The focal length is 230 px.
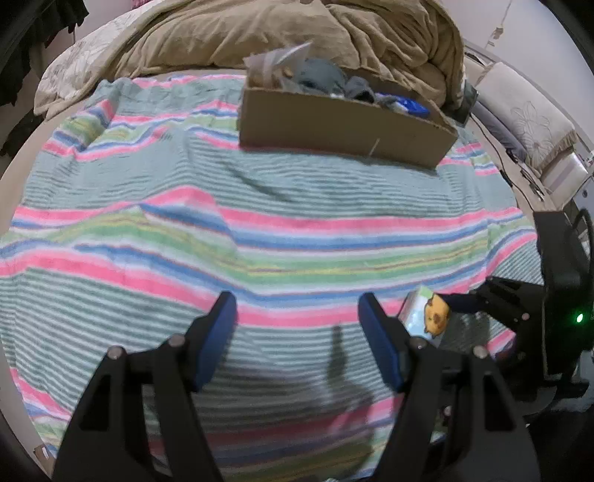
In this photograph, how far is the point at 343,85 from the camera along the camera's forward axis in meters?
0.231

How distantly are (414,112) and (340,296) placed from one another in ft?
0.785

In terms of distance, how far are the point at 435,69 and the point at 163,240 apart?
0.797 metres

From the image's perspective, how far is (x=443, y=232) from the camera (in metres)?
0.226

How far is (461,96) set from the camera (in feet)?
1.735

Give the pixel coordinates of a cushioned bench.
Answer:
(526, 122)

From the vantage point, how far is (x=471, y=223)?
0.227 meters

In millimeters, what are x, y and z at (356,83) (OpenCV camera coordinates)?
(78, -200, 233)

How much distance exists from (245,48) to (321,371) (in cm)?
55.1

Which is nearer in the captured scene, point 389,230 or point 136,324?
point 136,324

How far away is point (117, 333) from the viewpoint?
0.078m

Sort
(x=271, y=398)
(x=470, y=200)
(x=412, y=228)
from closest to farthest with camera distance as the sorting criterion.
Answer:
1. (x=271, y=398)
2. (x=412, y=228)
3. (x=470, y=200)

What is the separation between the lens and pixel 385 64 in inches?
16.39

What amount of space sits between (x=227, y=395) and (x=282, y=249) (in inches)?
4.55

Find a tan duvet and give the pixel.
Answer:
(297,33)

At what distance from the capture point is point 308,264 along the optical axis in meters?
0.180

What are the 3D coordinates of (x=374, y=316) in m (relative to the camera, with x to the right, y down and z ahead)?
(0.037, 0.036, 0.098)

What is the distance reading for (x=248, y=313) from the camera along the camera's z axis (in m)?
0.139

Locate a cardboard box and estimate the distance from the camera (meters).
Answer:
(342, 122), 0.194 meters

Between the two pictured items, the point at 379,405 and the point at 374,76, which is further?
the point at 374,76
